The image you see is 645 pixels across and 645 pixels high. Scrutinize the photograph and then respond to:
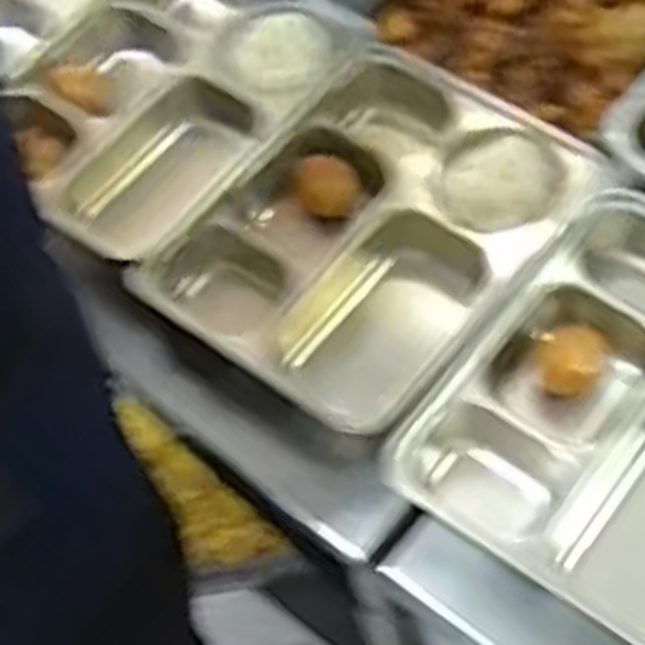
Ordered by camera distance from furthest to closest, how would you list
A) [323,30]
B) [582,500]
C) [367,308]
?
[323,30] > [367,308] > [582,500]

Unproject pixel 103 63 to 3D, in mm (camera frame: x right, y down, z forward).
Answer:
(-180, -212, 984)

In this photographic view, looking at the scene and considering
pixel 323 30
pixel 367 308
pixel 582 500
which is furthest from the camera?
pixel 323 30

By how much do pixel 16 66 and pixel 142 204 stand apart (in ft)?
0.611

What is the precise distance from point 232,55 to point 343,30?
9.1cm

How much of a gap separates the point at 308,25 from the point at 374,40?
70 millimetres

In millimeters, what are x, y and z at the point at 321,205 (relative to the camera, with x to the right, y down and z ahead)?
(0, -88, 883)

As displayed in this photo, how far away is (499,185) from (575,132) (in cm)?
9.5

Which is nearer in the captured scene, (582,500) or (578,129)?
(582,500)

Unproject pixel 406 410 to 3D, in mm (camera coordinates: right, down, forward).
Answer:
(53, 56, 724)

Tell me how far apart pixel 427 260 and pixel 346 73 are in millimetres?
167

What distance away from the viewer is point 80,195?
35.24 inches

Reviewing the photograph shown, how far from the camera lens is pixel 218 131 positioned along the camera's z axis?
0.907 metres

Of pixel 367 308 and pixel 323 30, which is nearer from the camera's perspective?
pixel 367 308

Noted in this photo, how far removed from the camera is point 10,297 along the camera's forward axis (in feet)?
2.002

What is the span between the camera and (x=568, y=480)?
0.692 m

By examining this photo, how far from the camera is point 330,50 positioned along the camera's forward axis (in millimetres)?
925

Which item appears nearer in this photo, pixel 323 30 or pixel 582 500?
pixel 582 500

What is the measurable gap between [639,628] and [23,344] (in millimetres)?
399

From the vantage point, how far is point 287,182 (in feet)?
2.906

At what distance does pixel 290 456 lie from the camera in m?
0.804

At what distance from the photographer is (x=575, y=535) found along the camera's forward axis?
708 mm

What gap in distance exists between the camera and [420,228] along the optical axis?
83.3 cm
